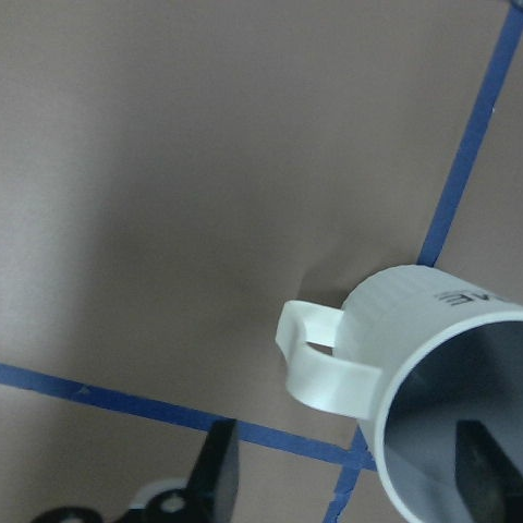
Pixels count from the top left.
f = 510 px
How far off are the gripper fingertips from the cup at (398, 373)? 3.0 cm
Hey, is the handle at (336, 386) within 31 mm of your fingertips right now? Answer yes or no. Yes
